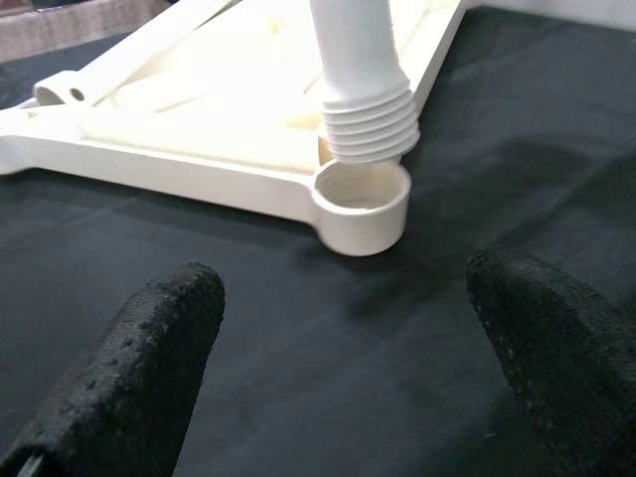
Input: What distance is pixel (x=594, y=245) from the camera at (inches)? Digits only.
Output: 7.9
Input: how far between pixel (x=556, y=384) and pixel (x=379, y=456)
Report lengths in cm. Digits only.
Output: 9.3
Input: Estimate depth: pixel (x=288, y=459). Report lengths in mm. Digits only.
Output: 145
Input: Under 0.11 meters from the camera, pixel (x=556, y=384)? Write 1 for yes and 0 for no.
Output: 1
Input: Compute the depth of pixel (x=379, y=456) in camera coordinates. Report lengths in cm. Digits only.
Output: 14.5
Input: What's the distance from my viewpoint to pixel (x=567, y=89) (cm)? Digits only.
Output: 31.5
